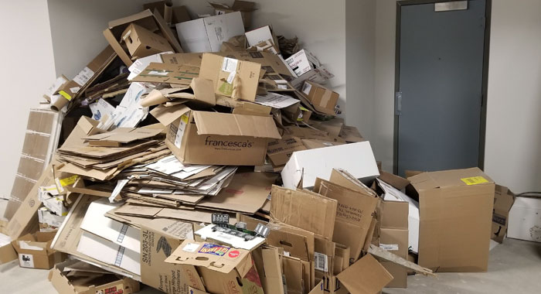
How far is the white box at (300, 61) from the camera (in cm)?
381.2
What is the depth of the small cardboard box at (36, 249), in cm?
314.5
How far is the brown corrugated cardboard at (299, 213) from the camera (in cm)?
223.6
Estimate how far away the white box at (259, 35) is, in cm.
397.7
